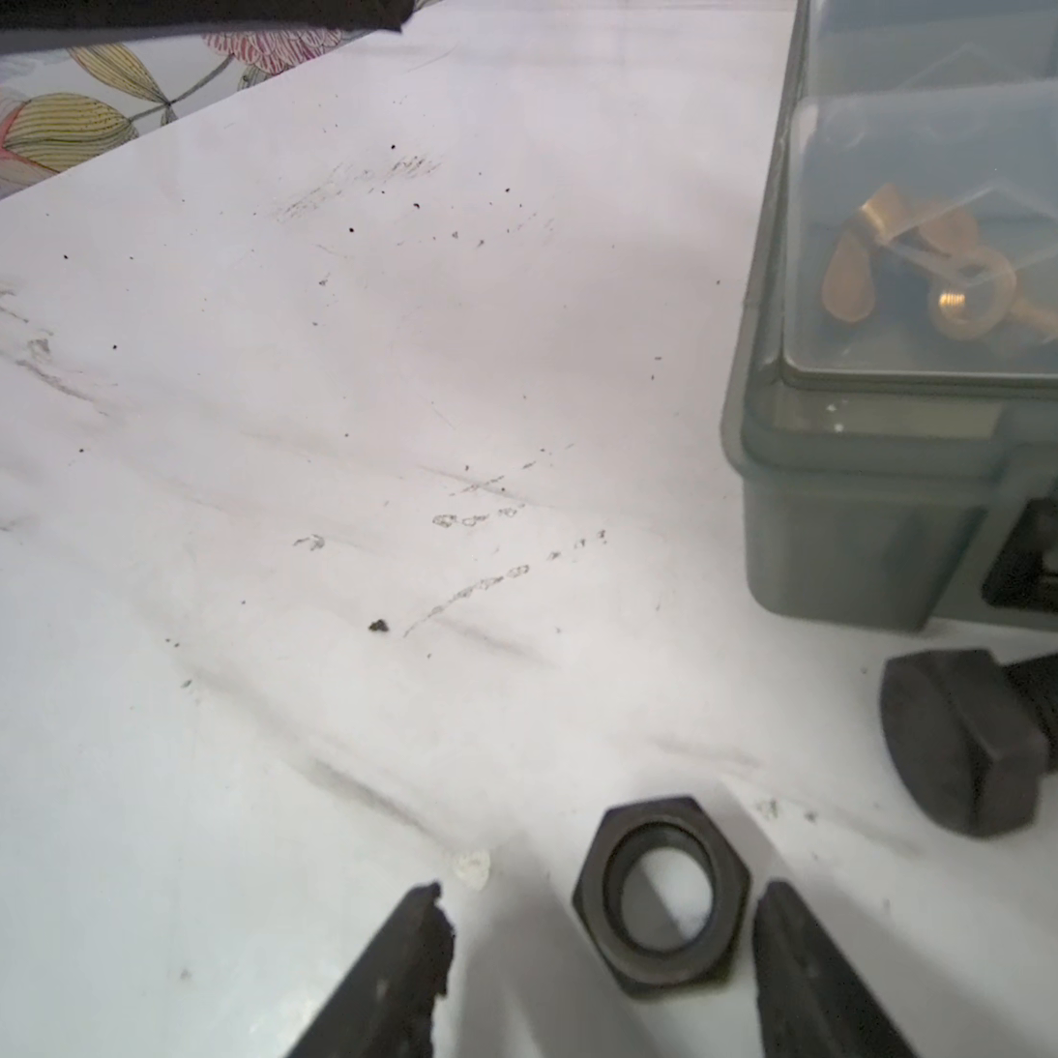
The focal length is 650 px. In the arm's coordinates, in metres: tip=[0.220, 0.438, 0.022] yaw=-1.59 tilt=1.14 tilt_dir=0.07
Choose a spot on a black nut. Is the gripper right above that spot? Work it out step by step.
Black nut: pixel (661, 896)
Going straight down, the gripper lands at: (585, 918)
Gap right in the picture ≈ 0.011 m
Gap up in the picture ≈ 0.004 m
Picture right, in the arm's axes = (cos(yaw), sin(yaw)) = (cos(-1.59), sin(-1.59)) = (-0.019, -1.000)
Picture up, in the arm's axes = (-sin(yaw), cos(yaw)) = (1.000, -0.019)
Move = gap right × picture right + gap up × picture up = 0.011 × (-0.019, -1.000) + 0.004 × (1.000, -0.019) = (0.004, -0.011) m
Target = tip + move = (0.220, 0.438) + (0.004, -0.011) = (0.224, 0.427) m
Length of the move = √(0.004² + (-0.011)²) = 0.012 m
Lined up (within 0.02 m)? 0.012 < 0.02, so yes
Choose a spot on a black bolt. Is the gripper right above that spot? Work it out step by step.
Black bolt: pixel (1026, 721)
Going straight down, the gripper lands at: (585, 918)
Gap right in the picture ≈ 0.063 m
Gap up in the picture ≈ 0.017 m
Picture right, in the arm's axes = (cos(yaw), sin(yaw)) = (cos(-1.59), sin(-1.59)) = (-0.019, -1.000)
Picture up, in the arm's axes = (-sin(yaw), cos(yaw)) = (1.000, -0.019)
Move = gap right × picture right + gap up × picture up = 0.063 × (-0.019, -1.000) + 0.017 × (1.000, -0.019) = (0.016, -0.063) m
Target = tip + move = (0.220, 0.438) + (0.016, -0.063) = (0.236, 0.375) m
Length of the move = √(0.016² + (-0.063)²) = 0.065 m
Lined up (within 0.02 m)? 0.065 ≥ 0.02, so no
